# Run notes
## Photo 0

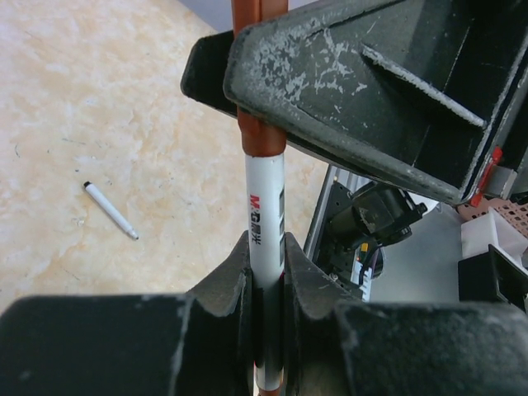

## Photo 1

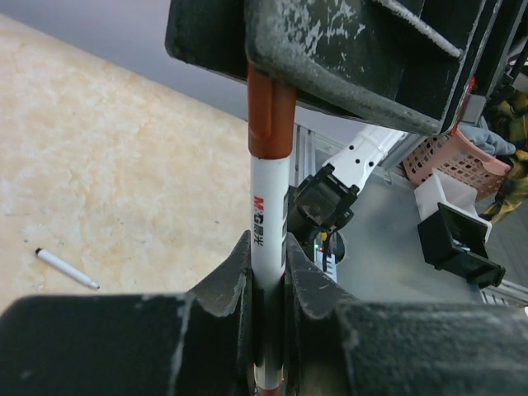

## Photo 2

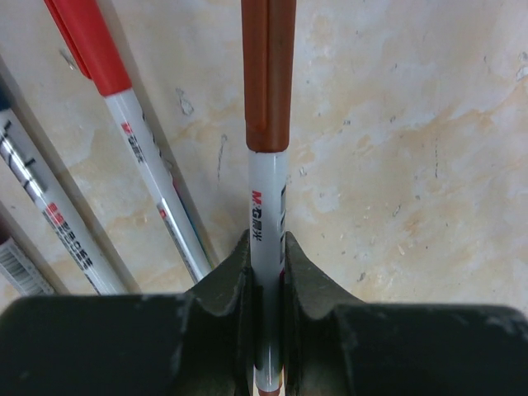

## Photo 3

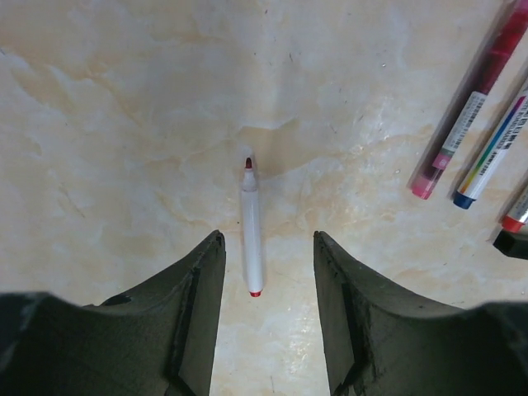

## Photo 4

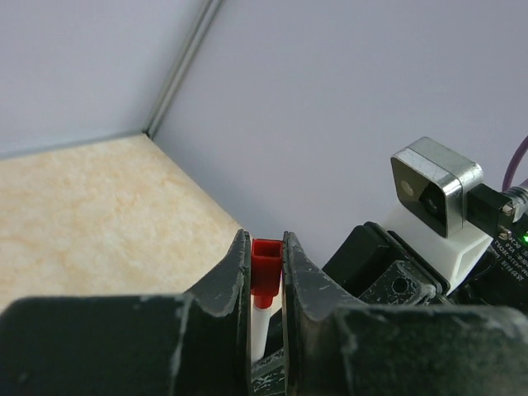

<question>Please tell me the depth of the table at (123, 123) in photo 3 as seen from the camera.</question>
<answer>159 millimeters.</answer>
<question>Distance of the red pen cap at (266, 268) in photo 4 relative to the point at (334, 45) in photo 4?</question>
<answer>643 millimeters.</answer>
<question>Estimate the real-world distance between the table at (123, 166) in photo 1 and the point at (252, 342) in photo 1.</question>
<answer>462 millimeters.</answer>
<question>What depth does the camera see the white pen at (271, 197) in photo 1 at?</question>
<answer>83 millimeters.</answer>
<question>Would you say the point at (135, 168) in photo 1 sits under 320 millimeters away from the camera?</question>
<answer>No.</answer>
